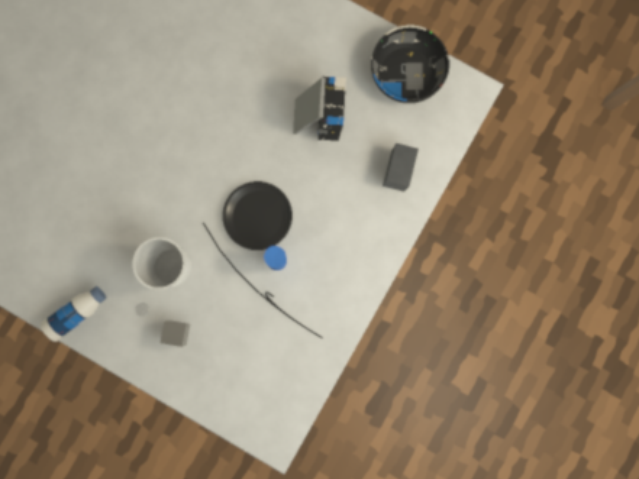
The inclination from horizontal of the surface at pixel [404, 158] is 0 degrees.
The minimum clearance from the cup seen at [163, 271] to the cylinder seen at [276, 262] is 13 centimetres.
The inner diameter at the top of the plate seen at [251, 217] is 12 centimetres.
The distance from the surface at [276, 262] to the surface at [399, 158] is 30 centimetres.
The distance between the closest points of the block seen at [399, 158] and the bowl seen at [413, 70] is 8 centimetres.
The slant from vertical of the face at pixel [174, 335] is 89 degrees.
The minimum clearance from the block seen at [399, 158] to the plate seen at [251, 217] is 18 centimetres.
